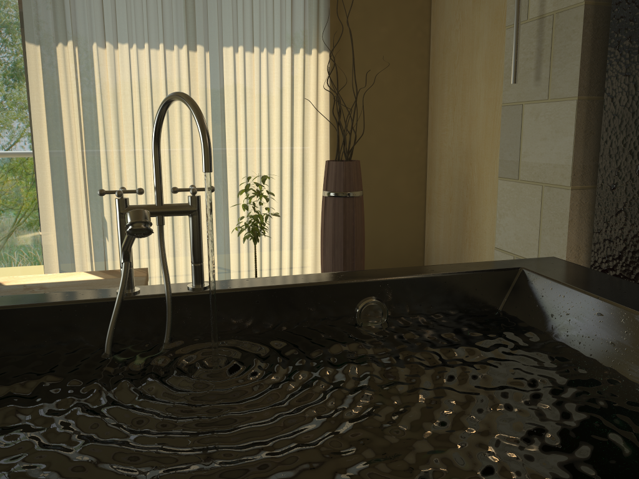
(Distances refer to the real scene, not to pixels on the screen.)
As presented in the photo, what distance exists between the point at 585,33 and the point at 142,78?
7.76ft

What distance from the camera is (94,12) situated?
3104 mm

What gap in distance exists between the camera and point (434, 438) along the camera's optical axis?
2.93ft

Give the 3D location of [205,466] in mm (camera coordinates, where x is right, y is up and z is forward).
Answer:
(-168, -348, 816)

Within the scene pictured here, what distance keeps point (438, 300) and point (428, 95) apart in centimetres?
253

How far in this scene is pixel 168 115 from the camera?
329 cm

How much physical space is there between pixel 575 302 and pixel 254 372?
0.77m

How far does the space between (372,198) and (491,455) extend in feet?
9.71

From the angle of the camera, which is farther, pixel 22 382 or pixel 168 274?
pixel 168 274

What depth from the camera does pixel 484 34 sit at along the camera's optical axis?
3.03 meters

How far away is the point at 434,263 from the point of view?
377cm

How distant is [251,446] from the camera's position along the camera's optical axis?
0.87 meters

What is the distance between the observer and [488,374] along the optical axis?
112cm

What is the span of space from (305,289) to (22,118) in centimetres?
270

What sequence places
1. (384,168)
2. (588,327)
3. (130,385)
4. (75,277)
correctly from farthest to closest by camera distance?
1. (384,168)
2. (75,277)
3. (588,327)
4. (130,385)

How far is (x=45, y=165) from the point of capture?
3.17 metres

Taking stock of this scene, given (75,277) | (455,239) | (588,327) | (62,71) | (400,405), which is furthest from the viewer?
(455,239)

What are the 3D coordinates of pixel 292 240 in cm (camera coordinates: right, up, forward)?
(-18, -6, 360)

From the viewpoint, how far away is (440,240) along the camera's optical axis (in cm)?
367

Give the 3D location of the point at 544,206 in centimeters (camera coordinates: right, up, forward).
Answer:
(85, 9, 210)

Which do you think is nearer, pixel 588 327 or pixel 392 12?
pixel 588 327

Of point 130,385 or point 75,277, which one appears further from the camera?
point 75,277

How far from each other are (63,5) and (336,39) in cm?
159
